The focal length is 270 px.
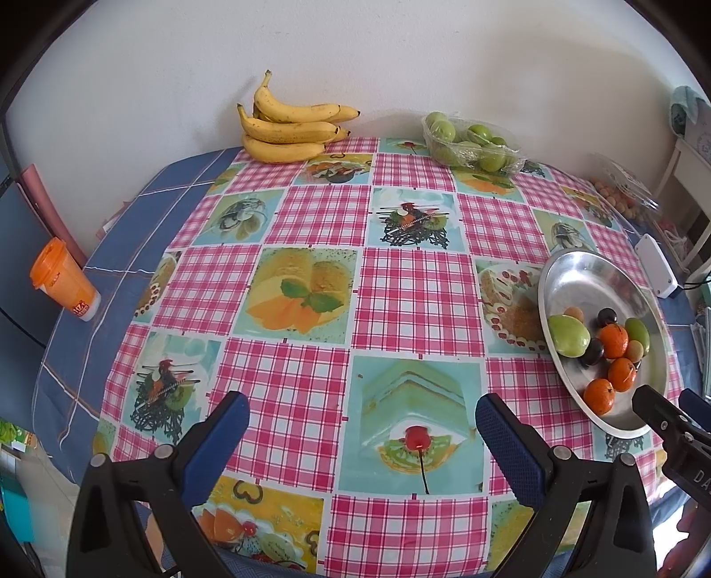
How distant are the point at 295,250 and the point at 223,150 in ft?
1.463

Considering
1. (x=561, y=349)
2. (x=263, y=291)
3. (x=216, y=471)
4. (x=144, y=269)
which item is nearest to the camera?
(x=216, y=471)

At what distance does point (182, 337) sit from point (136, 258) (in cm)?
22.0

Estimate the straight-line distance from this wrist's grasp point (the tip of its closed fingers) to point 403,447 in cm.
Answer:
10.0

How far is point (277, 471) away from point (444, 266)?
10.16 inches

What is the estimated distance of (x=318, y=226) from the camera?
0.328 m

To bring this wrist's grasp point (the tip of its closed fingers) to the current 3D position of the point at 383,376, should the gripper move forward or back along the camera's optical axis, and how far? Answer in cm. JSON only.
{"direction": "forward", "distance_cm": 9.5}

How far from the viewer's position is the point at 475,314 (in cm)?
25.5

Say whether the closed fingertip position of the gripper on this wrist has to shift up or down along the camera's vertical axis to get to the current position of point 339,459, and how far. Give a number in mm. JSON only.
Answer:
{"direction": "down", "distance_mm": 79}

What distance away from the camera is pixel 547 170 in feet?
1.378

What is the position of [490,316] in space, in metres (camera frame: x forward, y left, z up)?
(0.253, -0.132, -0.003)

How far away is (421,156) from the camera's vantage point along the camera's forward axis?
42.7 centimetres

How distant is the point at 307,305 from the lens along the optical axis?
26.7cm

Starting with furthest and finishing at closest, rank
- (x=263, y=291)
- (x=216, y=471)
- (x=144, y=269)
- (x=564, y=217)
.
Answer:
(x=564, y=217) → (x=144, y=269) → (x=263, y=291) → (x=216, y=471)

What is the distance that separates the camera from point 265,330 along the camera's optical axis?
254 millimetres

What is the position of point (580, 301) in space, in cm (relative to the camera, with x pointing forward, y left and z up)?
(25.6, -27.1, 1.4)

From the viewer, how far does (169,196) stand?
0.421m

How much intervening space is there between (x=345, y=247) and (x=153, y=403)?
274 millimetres

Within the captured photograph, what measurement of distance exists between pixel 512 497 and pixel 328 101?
653mm

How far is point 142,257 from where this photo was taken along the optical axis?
32.9 cm

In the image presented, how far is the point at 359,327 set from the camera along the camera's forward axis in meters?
0.253

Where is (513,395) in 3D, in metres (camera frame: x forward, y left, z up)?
(0.209, -0.137, -0.074)

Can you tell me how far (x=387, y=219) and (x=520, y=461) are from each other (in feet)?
1.024

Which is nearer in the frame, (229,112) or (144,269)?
(144,269)

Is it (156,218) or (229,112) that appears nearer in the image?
(156,218)

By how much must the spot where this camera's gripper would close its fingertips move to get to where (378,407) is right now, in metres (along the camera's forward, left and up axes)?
(0.082, -0.015, -0.042)

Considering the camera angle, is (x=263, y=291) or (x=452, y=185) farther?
(x=452, y=185)
